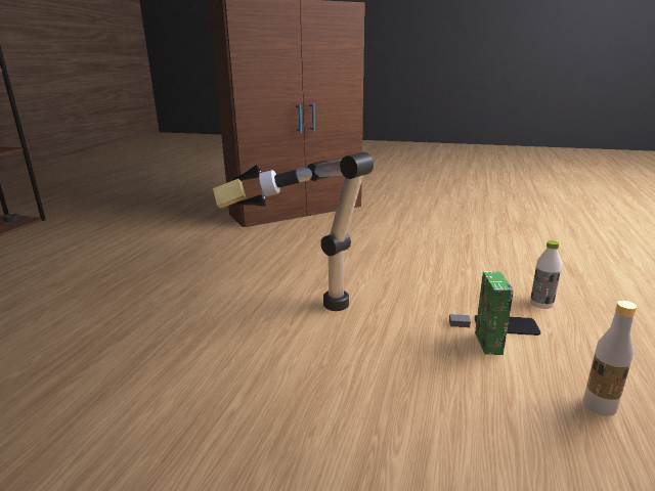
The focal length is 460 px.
Can you tell how far the block at (460, 320) is from the camera? Answer: 118.5 centimetres
Let me check the distance from the box at (229, 193) to the bottle at (611, 363). Answer: 111.9 centimetres
I'd like the distance from the camera to the bottle at (611, 363). Answer: 85.2 centimetres
What's the spatial distance between the block at (460, 320) and the spot at pixel (450, 318)? Answer: 2.4 centimetres
What depth would a depth sensor at the camera report for the box at (229, 193)? Answer: 147.8 centimetres
Which of these two is further from the camera: the spot at pixel (450, 318), the spot at pixel (325, 404)? Answer: the spot at pixel (450, 318)
I want to know how far the spot at pixel (536, 272) is from the camera. Answer: 126.0 centimetres
